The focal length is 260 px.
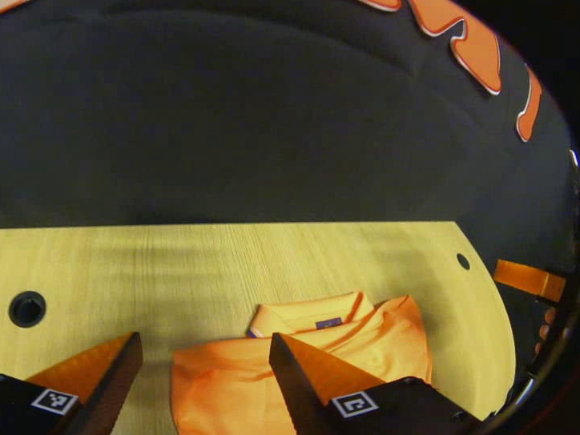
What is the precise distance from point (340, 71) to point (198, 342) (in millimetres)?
348

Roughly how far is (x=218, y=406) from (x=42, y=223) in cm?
34.4

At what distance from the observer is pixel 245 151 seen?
26.8 cm

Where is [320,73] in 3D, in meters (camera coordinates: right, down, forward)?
(0.043, -0.157, 0.214)

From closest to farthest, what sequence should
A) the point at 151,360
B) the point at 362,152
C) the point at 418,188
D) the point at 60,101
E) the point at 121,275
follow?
the point at 60,101, the point at 151,360, the point at 121,275, the point at 362,152, the point at 418,188

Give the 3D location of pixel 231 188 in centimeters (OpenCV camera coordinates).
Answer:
(-7.2, -4.1, 30.9)

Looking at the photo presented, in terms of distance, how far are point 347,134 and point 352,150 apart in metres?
0.031

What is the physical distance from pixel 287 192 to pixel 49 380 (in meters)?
0.335

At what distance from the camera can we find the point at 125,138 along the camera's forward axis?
19.6cm

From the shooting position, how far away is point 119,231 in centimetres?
29.5

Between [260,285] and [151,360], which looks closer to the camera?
[151,360]

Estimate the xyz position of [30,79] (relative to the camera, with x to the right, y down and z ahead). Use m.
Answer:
(-0.192, -0.144, 0.096)

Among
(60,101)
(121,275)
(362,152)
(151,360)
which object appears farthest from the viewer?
(362,152)

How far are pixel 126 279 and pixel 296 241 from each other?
0.251m

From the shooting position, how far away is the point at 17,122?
116 millimetres

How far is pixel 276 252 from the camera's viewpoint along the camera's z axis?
362 millimetres

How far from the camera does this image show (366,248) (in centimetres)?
43.6

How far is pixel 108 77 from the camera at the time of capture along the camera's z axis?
0.460ft

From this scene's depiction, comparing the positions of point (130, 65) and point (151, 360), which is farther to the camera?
point (151, 360)

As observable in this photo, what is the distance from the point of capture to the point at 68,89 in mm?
128

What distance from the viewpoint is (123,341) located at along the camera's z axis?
101 mm

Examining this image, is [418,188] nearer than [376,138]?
No

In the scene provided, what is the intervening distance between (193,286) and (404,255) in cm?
38.8
